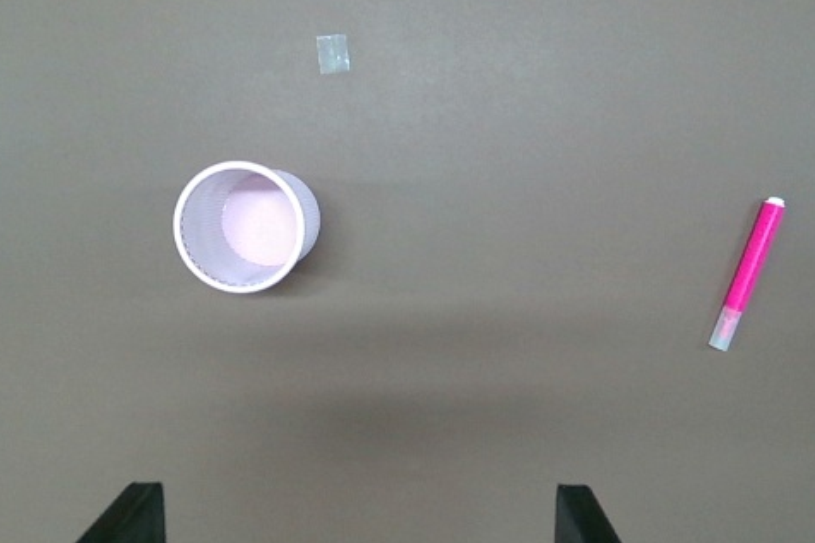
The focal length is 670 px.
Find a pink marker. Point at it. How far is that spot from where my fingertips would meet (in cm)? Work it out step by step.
Where the fingertips would meet: at (362, 499), depth ≈ 16.4 cm
Pink marker: at (769, 216), depth ≈ 52.7 cm
Ahead = object depth - fingertip depth = 52.7 - 16.4 = 36.3 cm
Right of the fingertips ≈ 30.2 cm
Down from the fingertips ≈ -8.8 cm
Total distance = √(ahead² + right² + down²) = √(36.3² + 30.2² + (-8.8)²) = 48.0 cm
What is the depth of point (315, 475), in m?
0.565
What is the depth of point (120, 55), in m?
0.523
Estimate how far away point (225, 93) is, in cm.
52.6
